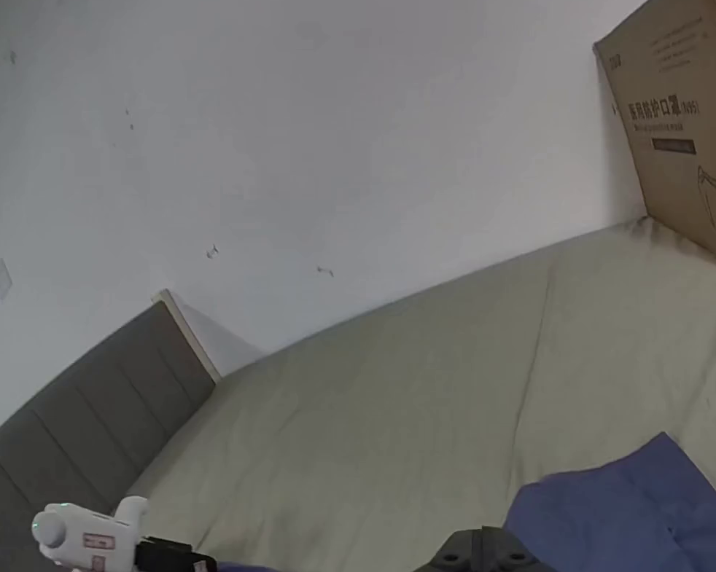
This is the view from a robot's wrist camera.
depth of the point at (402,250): 118.3 cm
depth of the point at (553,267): 87.1 cm
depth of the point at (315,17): 104.2 cm
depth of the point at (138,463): 103.7 cm
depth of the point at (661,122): 65.4 cm
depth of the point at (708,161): 51.1 cm
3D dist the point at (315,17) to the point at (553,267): 93.9 cm
